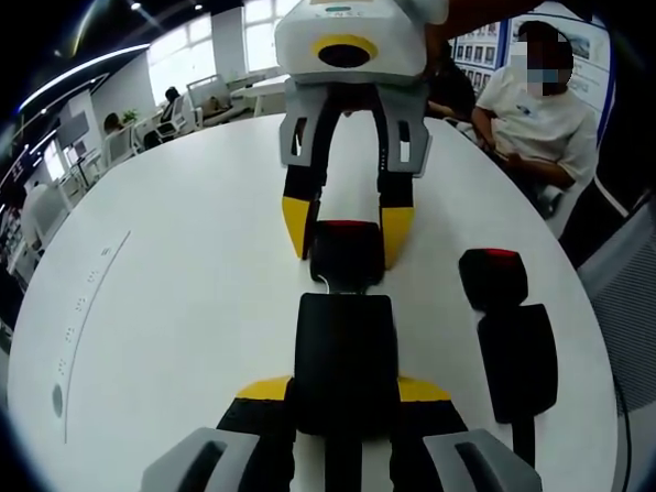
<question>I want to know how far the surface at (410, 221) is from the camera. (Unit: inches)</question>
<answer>6in</answer>
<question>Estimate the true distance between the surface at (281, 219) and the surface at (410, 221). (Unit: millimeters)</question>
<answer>122mm</answer>
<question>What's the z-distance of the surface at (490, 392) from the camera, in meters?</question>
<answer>0.10m</answer>
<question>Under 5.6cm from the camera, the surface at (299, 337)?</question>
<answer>no</answer>
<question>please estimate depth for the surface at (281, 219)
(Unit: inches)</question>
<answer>9in</answer>
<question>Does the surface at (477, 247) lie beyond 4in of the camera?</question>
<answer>yes</answer>
